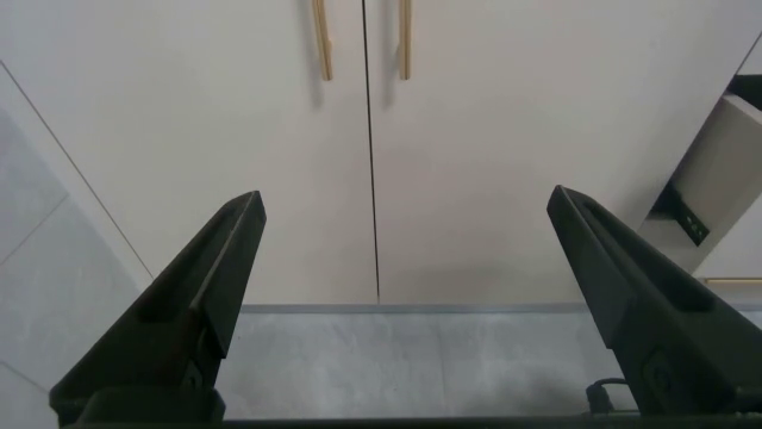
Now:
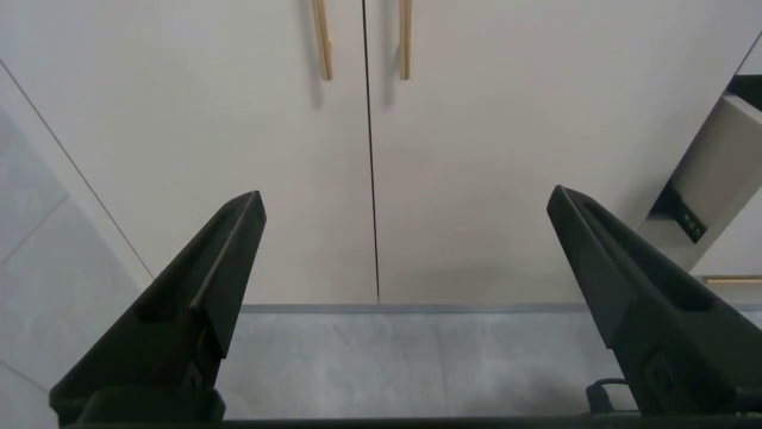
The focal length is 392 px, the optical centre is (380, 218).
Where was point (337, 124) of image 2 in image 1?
[337, 124]
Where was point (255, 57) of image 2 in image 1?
[254, 58]
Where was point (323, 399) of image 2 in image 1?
[323, 399]
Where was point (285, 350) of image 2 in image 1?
[285, 351]
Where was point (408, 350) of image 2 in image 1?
[408, 351]
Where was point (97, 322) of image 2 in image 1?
[96, 322]
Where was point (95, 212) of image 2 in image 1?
[95, 213]
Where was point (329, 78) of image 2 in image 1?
[328, 78]
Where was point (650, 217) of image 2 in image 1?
[650, 217]
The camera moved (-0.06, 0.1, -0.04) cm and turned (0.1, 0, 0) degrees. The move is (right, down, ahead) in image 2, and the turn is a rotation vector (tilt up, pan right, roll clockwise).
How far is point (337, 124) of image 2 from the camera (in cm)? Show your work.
Same point in image 1: (337, 124)
Lens distortion: small
Without the rotation = (337, 124) rotated by (-0.1, 0, 0) degrees = (337, 125)
Shift in y = 125 - 124 = 1 px, too small to triangulate
Depth by eye ≈ 41.2 cm
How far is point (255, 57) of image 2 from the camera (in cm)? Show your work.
Same point in image 1: (254, 58)
Lens distortion: small
Without the rotation = (254, 58) rotated by (-0.1, 0, 0) degrees = (254, 59)
Shift in y = 59 - 57 = 2 px, too small to triangulate
Depth by eye ≈ 36.6 cm
